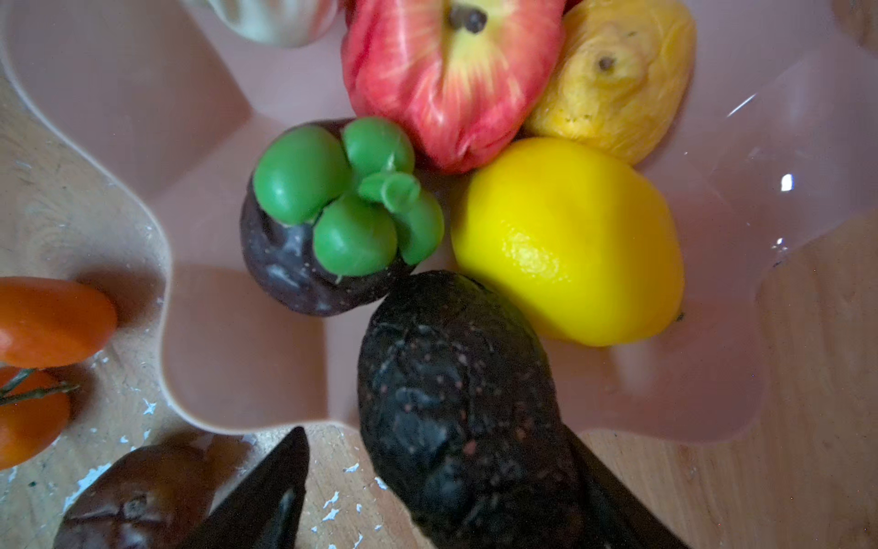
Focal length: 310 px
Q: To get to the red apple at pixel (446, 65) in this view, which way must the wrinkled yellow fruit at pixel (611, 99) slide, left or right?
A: Left.
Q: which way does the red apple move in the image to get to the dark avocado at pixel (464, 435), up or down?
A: Down.
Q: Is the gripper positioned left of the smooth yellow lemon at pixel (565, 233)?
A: Yep.
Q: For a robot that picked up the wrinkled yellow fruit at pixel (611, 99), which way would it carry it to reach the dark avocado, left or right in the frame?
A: Left.
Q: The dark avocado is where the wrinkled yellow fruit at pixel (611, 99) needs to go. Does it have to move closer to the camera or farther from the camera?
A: Closer.
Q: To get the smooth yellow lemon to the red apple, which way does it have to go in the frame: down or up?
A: Up.
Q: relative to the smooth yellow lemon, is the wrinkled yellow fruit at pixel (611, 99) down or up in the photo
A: Up.
